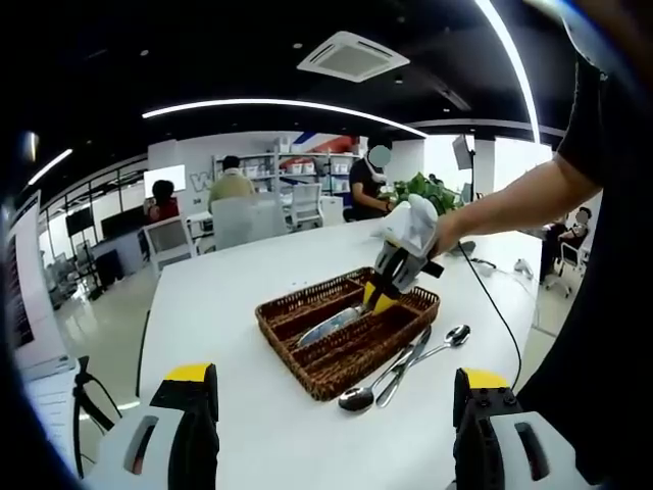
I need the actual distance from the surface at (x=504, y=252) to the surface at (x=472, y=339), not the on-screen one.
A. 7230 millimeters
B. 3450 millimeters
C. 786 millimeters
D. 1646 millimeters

C.

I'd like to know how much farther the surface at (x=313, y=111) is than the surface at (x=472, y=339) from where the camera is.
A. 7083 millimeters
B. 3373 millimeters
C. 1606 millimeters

B.

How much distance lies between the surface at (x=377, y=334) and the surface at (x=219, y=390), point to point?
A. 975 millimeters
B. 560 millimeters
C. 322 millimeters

C.

